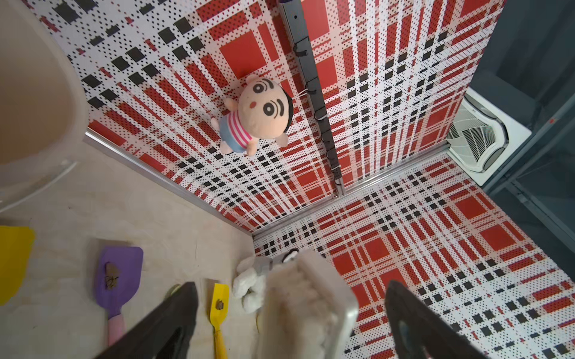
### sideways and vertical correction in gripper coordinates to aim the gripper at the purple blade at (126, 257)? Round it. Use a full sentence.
The in-plane displacement from the gripper axis to the purple blade at (126, 257) amounts to 11 inches left and 7 inches down.

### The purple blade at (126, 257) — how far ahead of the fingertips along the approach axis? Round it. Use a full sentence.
Only counting the approach direction, the purple blade is forward of the fingertip plane by 8 inches.

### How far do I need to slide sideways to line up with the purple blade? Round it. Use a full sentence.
The side offset from the fingertips to the purple blade works out to 11 inches left.

